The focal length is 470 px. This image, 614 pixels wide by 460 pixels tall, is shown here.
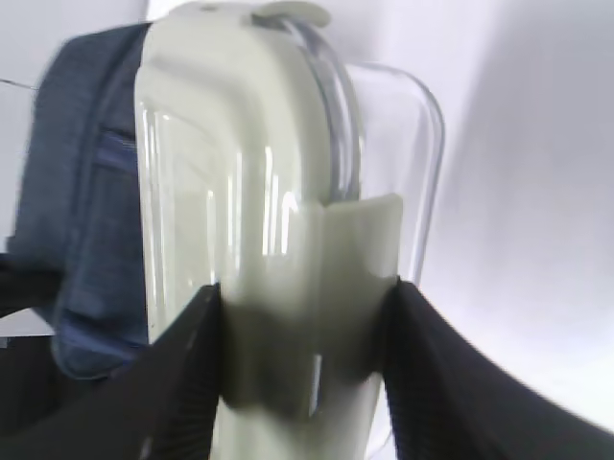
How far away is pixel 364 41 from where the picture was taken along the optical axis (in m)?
0.358

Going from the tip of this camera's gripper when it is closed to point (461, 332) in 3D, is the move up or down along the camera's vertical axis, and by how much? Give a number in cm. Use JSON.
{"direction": "down", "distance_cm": 4.2}

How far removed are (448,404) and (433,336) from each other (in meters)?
0.020

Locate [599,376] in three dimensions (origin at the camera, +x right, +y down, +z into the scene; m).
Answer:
(0.131, 0.074, 0.214)

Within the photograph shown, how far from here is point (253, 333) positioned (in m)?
0.104

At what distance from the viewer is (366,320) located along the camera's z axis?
0.351 feet

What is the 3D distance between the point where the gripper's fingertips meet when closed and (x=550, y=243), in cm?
16.8

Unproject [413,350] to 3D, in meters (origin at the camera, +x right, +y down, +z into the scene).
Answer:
(0.019, 0.026, 0.089)

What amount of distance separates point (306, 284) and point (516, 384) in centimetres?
4.2

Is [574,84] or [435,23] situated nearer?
[574,84]

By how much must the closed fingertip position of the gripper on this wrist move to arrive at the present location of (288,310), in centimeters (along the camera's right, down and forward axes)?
(-0.3, -0.5, -2.2)

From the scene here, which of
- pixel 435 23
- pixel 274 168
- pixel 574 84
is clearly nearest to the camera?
pixel 274 168

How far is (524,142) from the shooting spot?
0.251m

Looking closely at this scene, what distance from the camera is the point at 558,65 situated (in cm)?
24.0

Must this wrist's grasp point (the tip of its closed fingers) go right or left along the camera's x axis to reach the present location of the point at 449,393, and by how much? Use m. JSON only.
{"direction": "right", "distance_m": 0.022}

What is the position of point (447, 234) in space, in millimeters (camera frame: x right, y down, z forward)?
(83, 13, 283)

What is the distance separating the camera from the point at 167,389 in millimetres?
72

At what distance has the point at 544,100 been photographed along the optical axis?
0.244 meters

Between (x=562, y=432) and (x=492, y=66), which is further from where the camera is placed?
(x=492, y=66)

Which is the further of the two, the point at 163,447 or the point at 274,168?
the point at 274,168

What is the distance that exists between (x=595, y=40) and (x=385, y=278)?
0.195 m

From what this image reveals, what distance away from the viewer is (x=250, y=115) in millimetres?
98

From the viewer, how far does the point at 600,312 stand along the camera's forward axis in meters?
0.217

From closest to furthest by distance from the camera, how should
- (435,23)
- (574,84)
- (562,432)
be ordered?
(562,432)
(574,84)
(435,23)

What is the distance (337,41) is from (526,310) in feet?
0.816

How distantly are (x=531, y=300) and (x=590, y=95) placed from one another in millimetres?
104
